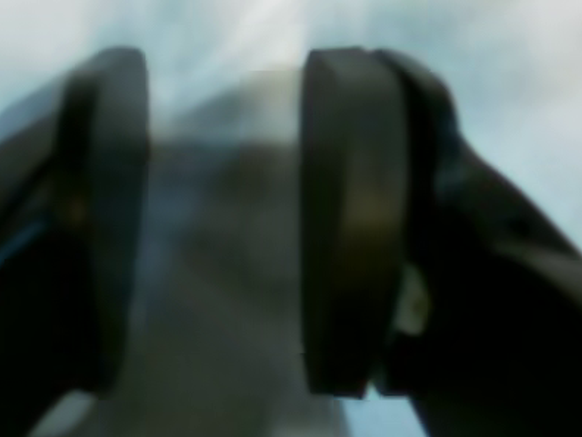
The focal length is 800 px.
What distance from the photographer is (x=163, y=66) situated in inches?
5.06

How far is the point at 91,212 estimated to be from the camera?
8.9cm

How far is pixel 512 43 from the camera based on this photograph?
144 mm

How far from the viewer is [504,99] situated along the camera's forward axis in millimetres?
146

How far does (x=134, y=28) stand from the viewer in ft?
0.415

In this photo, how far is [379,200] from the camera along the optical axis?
0.285 ft

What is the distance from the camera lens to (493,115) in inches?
5.77

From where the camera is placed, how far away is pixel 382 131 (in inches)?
3.48

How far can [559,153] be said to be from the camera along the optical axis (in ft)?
0.495
